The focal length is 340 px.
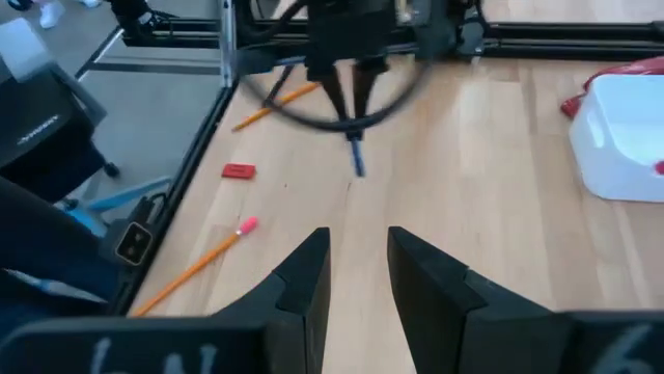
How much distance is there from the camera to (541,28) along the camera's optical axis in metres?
0.576

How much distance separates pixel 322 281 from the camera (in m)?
0.076

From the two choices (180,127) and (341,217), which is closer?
(341,217)

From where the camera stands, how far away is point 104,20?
8.030ft

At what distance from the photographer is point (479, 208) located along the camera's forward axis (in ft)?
1.389

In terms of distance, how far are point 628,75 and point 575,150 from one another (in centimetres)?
10.2

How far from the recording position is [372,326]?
360 millimetres

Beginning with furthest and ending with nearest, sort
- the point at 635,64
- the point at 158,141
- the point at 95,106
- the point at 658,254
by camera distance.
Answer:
the point at 158,141
the point at 95,106
the point at 635,64
the point at 658,254

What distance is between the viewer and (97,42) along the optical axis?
228.0 centimetres

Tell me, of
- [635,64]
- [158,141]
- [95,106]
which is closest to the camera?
[635,64]

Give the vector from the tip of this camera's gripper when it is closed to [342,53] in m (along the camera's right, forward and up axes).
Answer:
(-0.001, 0.155, 0.122)

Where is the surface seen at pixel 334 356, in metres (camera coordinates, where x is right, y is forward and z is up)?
(0.003, 0.347, -0.177)

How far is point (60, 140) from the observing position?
3.037 ft

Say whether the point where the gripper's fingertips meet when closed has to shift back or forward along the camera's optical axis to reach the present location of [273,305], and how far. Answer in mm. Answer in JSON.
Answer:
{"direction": "back", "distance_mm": 49}

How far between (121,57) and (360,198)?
240.2 cm

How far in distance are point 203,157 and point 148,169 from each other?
1.295 m

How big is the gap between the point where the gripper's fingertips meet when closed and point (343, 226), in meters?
0.322

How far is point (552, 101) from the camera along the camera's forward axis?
507 millimetres

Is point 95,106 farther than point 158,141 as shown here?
No

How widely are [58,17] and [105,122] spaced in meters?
1.403

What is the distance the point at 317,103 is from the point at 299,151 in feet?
0.337

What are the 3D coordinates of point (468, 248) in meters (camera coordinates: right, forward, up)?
(0.162, 0.396, -0.074)

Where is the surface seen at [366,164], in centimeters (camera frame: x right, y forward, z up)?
(5.0, 48.0, 3.0)

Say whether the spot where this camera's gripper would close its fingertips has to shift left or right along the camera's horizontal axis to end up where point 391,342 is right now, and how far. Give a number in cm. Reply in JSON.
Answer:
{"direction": "right", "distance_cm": 5.2}

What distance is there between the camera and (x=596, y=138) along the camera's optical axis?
1.297 ft

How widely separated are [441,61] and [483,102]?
11.6 cm

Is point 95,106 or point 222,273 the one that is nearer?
point 222,273
